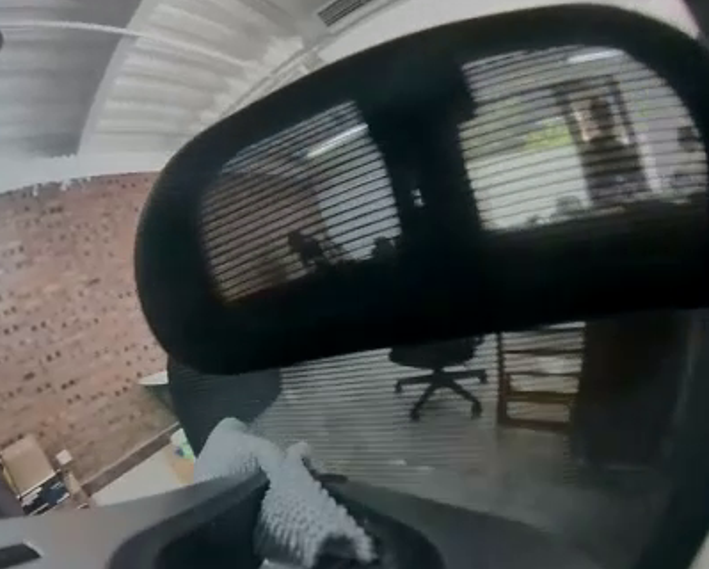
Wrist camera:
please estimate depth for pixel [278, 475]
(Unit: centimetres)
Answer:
8.3
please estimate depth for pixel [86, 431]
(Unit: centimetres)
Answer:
107.2
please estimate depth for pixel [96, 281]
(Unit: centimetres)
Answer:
142.8
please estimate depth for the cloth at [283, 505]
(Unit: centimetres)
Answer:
7.3
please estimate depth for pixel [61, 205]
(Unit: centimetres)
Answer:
127.6
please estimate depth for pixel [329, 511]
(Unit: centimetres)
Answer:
7.1
